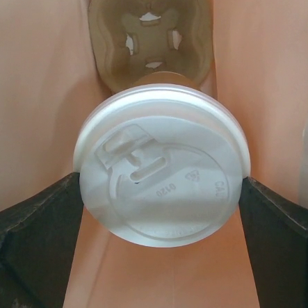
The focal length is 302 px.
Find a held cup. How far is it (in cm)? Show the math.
Location: (161, 158)
Edge pixels: (74, 165), (249, 165)
Apparent size = 249 - 74 = 175 px
Real size ~ 8.1 cm
Distance = focal length * real size / apparent size = 302 * 8.1 / 175 = 14.0 cm
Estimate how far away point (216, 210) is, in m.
0.147
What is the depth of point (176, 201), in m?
0.145
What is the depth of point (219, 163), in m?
0.136
